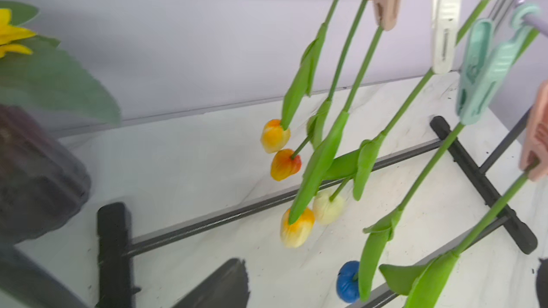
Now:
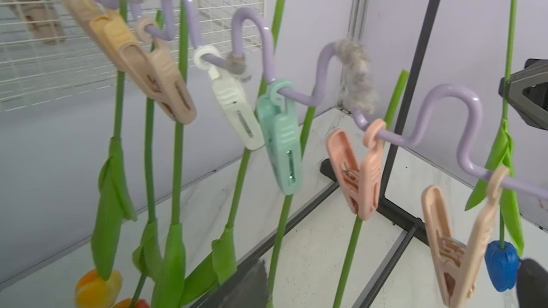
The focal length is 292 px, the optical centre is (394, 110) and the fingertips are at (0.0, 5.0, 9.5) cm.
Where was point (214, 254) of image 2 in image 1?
[362, 150]
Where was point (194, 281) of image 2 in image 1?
[339, 164]
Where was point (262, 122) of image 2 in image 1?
[471, 46]
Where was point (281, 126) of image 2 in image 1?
[502, 53]
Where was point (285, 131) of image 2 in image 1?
[503, 60]
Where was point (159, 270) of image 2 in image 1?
[320, 141]
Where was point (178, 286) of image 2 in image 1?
[328, 161]
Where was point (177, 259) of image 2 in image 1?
[335, 140]
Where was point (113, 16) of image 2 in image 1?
out of view
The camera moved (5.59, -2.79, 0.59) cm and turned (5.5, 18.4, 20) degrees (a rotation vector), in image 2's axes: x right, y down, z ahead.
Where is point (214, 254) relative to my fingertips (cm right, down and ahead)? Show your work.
Same point in image 1: (362, 150)
Lens distortion: small
Corrected for the turn = (362, 150) rotated by (-5.5, -18.4, -20) degrees = (284, 210)
Parallax in x = 284 - 214 = 70 px
Pixels from centre = 284 - 394 = -110 px
Depth = (focal length * move right - pixels from centre * move ahead) / parallax = (292 * 5.59 - (-110) * 0.59) / 70 = (1632.28 - (-64.9)) / 70 = 1697.18 / 70 = 24.2 cm
Right of the camera ~ -15.0 cm
Down from the camera ~ 11.1 cm
Offset = (right, down, depth) - fingertips = (-15.0, 11.1, 24.2) - (0.0, 5.0, 9.5) = (-15.0, 6.1, 14.7) cm
If I closed now, would that point be between the fingertips? no
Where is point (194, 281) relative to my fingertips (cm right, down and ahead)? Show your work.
Same point in image 1: (339, 164)
Lens distortion: small
Corrected for the turn = (339, 164) rotated by (-5.5, -18.4, -20) degrees = (262, 237)
Parallax in x = 262 - 194 = 68 px
Pixels from centre = 262 - 394 = -132 px
Depth = (focal length * move right - pixels from centre * move ahead) / parallax = (292 * 5.59 - (-132) * 0.59) / 68 = (1632.28 - (-77.88)) / 68 = 1710.16 / 68 = 25.1 cm
Right of the camera ~ -17.2 cm
Down from the camera ~ 13.8 cm
Offset = (right, down, depth) - fingertips = (-17.2, 13.8, 25.1) - (0.0, 5.0, 9.5) = (-17.2, 8.8, 15.6) cm
If I closed now, would that point be between the fingertips? no
